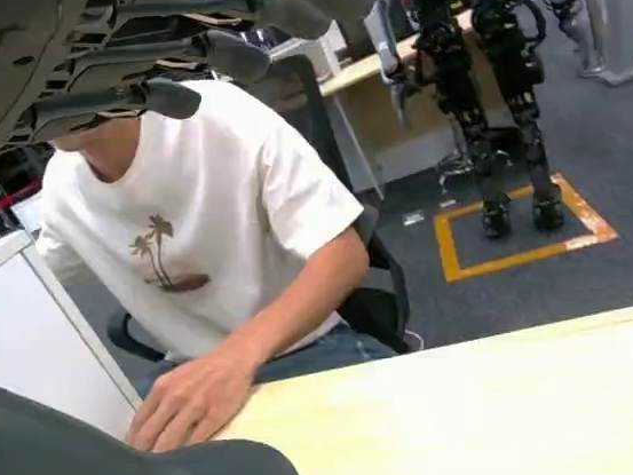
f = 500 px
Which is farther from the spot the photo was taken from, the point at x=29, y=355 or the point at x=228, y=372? The point at x=228, y=372.
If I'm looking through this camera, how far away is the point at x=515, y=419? About 370 millimetres.
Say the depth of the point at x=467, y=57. About 1965 millimetres.
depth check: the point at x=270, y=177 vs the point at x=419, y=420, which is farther The point at x=270, y=177.
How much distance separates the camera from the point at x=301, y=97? About 1007 millimetres.
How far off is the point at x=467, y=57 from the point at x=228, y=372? About 1783 millimetres.
